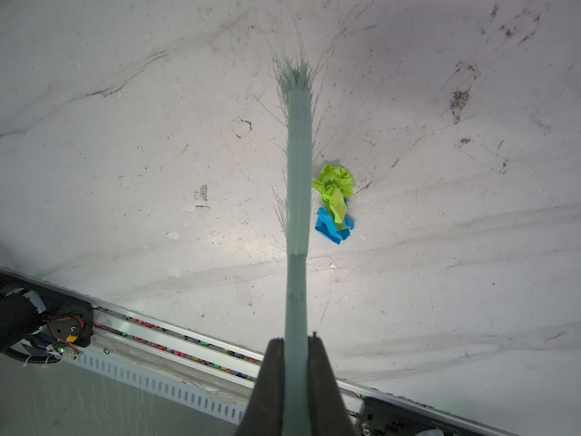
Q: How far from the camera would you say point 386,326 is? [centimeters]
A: 29.4 cm
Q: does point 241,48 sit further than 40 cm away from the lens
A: No
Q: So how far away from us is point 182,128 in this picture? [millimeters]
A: 277 mm
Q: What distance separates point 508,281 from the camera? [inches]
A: 10.1 in
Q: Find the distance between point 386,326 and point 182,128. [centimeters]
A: 32.1 cm
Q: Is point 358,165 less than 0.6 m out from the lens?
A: Yes
